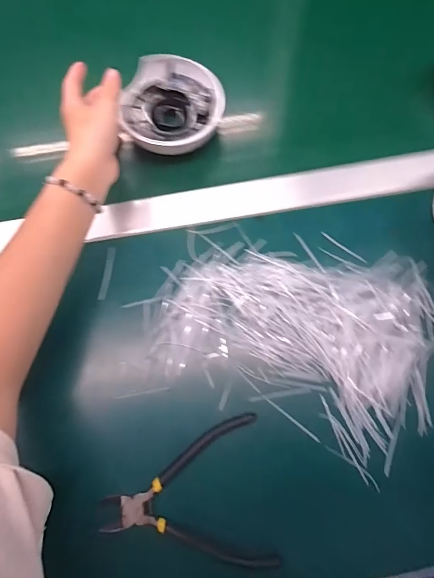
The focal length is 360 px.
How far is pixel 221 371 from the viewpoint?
34.7 centimetres

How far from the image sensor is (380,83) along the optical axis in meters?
0.586

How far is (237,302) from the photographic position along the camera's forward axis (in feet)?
1.190

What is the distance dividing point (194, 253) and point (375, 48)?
0.494 meters

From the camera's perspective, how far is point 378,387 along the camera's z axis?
34.2cm

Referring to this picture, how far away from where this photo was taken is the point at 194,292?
14.50 inches

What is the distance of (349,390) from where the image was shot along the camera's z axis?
13.42 inches

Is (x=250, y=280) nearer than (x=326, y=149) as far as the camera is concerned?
Yes

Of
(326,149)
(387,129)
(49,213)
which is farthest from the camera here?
(326,149)

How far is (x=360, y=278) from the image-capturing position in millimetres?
369

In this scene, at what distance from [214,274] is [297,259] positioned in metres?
0.088

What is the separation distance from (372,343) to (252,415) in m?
0.134

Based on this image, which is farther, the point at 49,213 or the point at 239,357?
the point at 239,357

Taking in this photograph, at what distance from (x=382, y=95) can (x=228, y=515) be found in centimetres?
64.2

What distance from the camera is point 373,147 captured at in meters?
0.611

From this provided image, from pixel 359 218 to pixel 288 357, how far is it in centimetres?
17.8

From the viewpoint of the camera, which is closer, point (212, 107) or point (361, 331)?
point (361, 331)

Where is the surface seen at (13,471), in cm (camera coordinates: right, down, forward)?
(-13.6, 12.2, 24.6)

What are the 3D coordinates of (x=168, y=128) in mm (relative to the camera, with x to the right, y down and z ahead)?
(-55, -182, 408)

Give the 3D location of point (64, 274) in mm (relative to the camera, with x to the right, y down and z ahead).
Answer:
(-135, -13, 322)

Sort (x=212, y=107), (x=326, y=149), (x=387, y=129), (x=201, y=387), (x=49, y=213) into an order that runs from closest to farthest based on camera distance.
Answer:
(x=49, y=213) → (x=201, y=387) → (x=212, y=107) → (x=387, y=129) → (x=326, y=149)

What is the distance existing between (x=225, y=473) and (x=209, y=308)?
17.8cm

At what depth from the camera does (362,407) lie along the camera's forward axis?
1.108 feet
